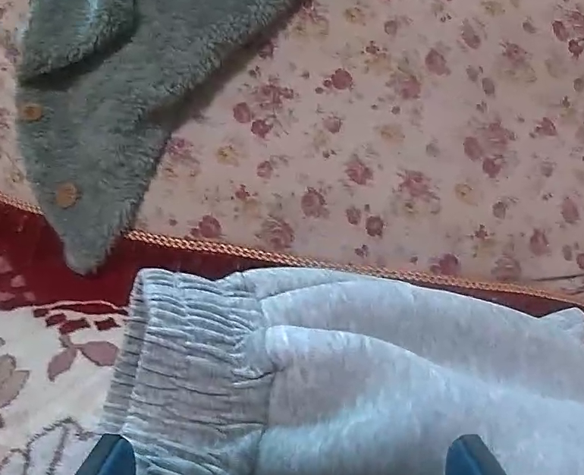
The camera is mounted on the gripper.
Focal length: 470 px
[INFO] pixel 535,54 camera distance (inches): 19.3
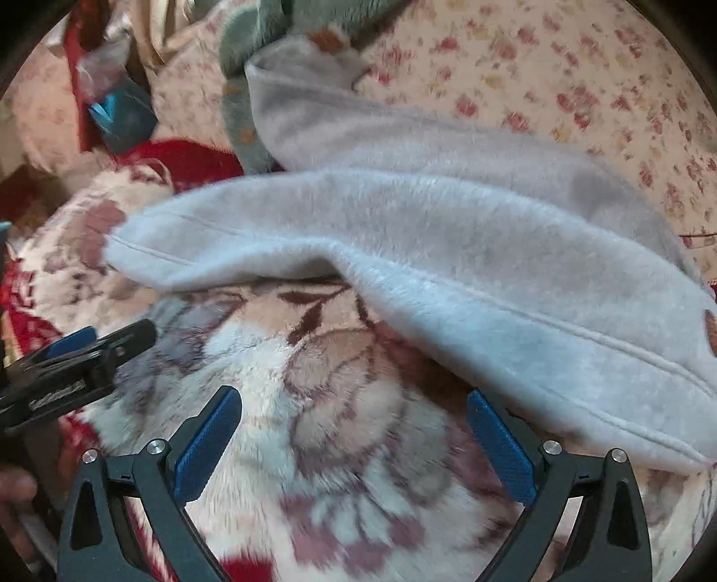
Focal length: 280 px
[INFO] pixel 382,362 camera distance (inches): 6.0
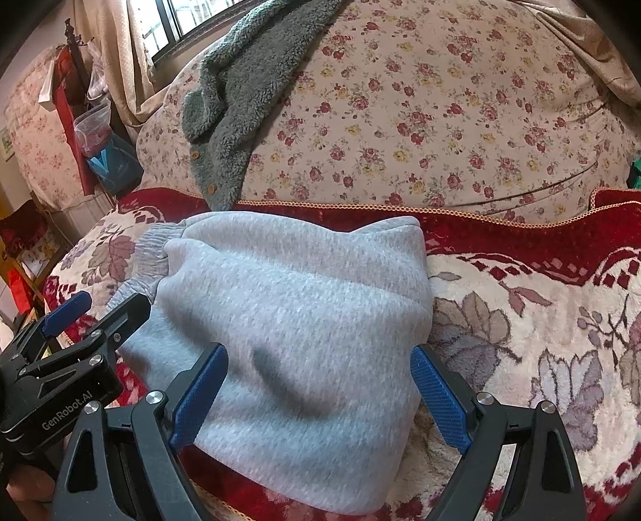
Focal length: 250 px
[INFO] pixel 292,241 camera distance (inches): 7.5
